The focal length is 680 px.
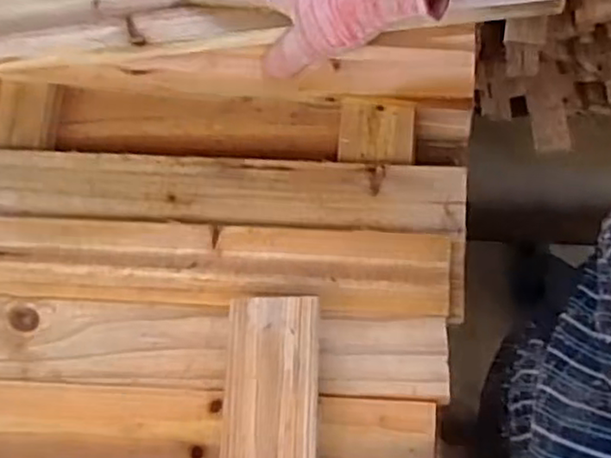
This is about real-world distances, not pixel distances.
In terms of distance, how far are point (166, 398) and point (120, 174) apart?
0.189 m

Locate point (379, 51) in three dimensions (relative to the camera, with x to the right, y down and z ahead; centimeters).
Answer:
(5.6, -13.0, 50.2)

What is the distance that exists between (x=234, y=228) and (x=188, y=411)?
0.454 feet

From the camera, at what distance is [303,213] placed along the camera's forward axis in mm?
542

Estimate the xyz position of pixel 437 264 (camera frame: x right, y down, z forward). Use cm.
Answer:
(9.9, 2.7, 49.8)

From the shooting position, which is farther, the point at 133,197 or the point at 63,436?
the point at 133,197

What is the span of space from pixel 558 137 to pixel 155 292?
0.898m

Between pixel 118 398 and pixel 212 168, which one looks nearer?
pixel 118 398

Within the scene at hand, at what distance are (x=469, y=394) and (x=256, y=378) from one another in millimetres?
924

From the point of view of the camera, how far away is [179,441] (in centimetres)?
47.7

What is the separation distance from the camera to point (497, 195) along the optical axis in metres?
1.434

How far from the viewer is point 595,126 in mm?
1386

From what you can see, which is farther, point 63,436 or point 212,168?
point 212,168

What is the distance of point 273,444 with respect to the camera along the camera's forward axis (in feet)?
1.450

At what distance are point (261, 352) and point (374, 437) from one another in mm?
98

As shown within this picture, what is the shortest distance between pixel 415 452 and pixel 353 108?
0.936 feet

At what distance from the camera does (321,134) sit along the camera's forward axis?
1.998 feet

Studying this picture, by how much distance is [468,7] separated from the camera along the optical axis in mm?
497

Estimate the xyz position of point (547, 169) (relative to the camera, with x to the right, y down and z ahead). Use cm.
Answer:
(51.8, -12.5, 141.7)

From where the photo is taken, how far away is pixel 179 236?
1.724 feet

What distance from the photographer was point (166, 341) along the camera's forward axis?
0.506 meters
